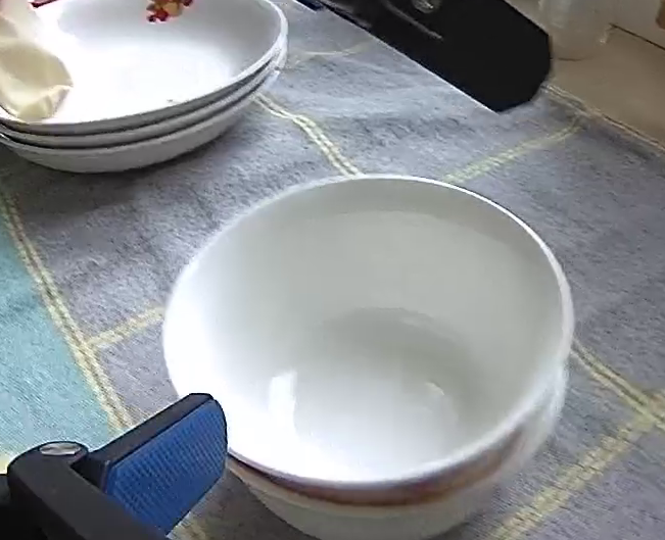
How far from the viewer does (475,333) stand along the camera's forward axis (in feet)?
0.771

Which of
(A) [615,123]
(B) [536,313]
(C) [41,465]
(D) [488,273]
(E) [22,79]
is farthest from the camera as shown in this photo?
(A) [615,123]

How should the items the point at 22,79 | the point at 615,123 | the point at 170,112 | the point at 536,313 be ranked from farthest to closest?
1. the point at 615,123
2. the point at 170,112
3. the point at 536,313
4. the point at 22,79

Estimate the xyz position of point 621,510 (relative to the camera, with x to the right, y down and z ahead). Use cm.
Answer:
(9.2, 8.1, 22.9)

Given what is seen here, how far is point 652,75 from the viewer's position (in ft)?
1.498

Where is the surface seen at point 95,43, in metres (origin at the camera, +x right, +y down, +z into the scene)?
(-0.154, -0.139, 0.452)

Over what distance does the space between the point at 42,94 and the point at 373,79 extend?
1.082ft

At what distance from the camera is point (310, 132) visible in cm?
39.1

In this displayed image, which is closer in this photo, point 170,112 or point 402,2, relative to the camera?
point 402,2

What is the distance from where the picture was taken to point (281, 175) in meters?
0.368

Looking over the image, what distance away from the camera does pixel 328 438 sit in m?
0.237

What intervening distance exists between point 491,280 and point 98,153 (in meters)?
0.202

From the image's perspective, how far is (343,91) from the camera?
0.431m

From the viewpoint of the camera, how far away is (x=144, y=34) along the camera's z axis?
0.457 m

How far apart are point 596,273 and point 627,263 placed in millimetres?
18

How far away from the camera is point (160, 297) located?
312 mm

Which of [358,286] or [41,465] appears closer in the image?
[41,465]

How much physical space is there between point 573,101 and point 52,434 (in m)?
0.331

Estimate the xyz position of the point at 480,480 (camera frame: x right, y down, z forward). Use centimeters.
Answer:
(3.5, 5.1, 17.7)

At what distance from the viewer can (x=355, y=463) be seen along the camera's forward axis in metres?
0.233

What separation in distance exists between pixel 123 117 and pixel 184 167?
0.160 ft

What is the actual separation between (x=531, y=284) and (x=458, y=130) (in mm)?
202

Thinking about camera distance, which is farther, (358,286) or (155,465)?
(358,286)
